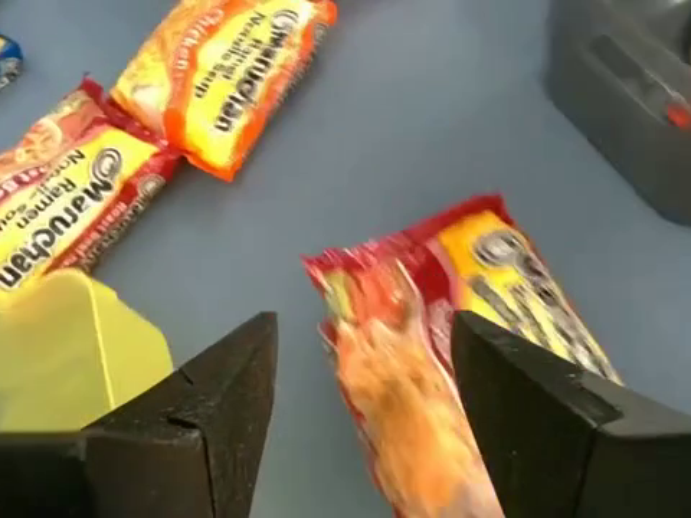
Relative to the gripper's fingertips, the yellow bin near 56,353 is positioned 158 mm to the left, 79 mm down and 119 mm forward.
Compared with the jaws, the red Maruchan noodle packet near 35,215 is off to the left.
In this image, the depth of the red Maruchan noodle packet near 35,215 is roughly 259 mm.
